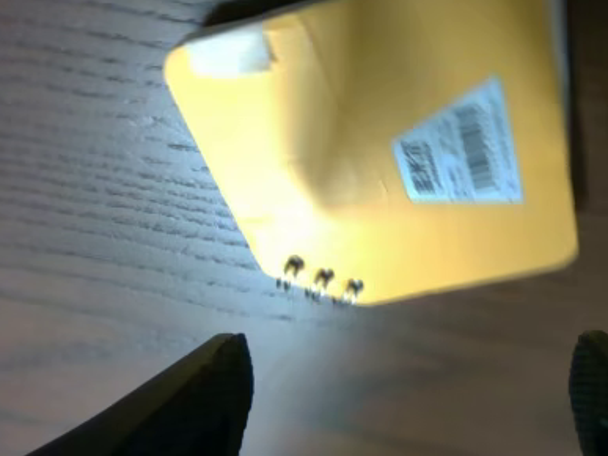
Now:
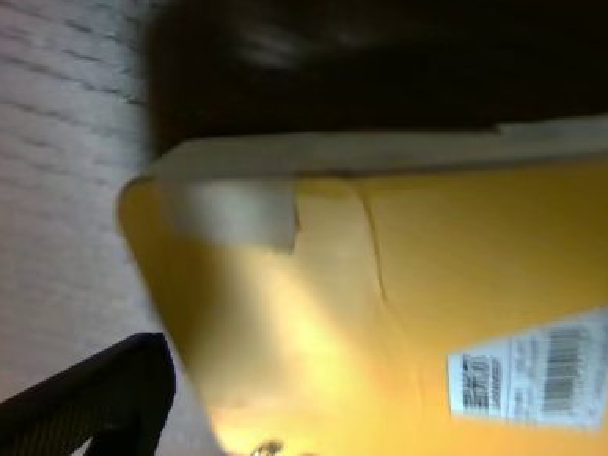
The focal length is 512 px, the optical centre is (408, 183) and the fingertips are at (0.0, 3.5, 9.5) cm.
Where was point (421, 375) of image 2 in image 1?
[378, 165]
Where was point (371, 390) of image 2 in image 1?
[347, 186]
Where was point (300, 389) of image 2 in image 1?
[295, 196]
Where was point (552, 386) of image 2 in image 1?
[472, 161]
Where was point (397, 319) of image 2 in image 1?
[349, 117]
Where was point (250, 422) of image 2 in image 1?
[274, 235]
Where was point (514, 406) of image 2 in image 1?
[452, 186]
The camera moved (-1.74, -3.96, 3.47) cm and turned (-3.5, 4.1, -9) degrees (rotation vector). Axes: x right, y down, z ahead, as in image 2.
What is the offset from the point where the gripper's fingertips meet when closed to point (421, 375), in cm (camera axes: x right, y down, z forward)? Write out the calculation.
Match in image 1: (378, 165)
Lens distortion: small
Corrected for the turn = (378, 165) rotated by (3.5, -4.1, 9) degrees = (347, 126)
Shift in y = 126 - 375 = -249 px
Pixels from centre = 126 - 183 = -57 px
Depth = (focal length * move down - pixels from centre * move ahead) / shift = (512 * (-3.96) - (-57) * 3.47) / (-249) = (-2027.52 - (-197.79)) / (-249) = -1829.73 / (-249) = 7.3 cm
Right of the camera = (x - centre x) * depth / focal length = (421 - 408) * 7.3 / 512 = 0.2 cm
Down from the camera = (y - centre y) * depth / focal length = (375 - 183) * 7.3 / 512 = 2.7 cm
Offset = (right, down, depth) - fingertips = (0.2, 2.7, 7.3) - (0.0, 3.5, 9.5) = (0.2, -0.8, -2.2) cm
Is that point where the fingertips would close? maybe
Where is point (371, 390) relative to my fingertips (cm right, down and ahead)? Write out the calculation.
Match in image 1: (347, 186)
Lens distortion: small
Corrected for the turn = (347, 186) rotated by (3.5, -4.1, 9) degrees = (312, 142)
Shift in y = 142 - 390 = -248 px
Pixels from centre = 142 - 183 = -41 px
Depth = (focal length * move down - pixels from centre * move ahead) / shift = (512 * (-3.96) - (-41) * 3.47) / (-248) = (-2027.52 - (-142.27)) / (-248) = -1885.25 / (-248) = 7.6 cm
Right of the camera = (x - centre x) * depth / focal length = (371 - 408) * 7.6 / 512 = -0.5 cm
Down from the camera = (y - centre y) * depth / focal length = (390 - 183) * 7.6 / 512 = 3.1 cm
Offset = (right, down, depth) - fingertips = (-0.5, 3.1, 7.6) - (0.0, 3.5, 9.5) = (-0.5, -0.4, -1.9) cm
Is that point where the fingertips would close? maybe
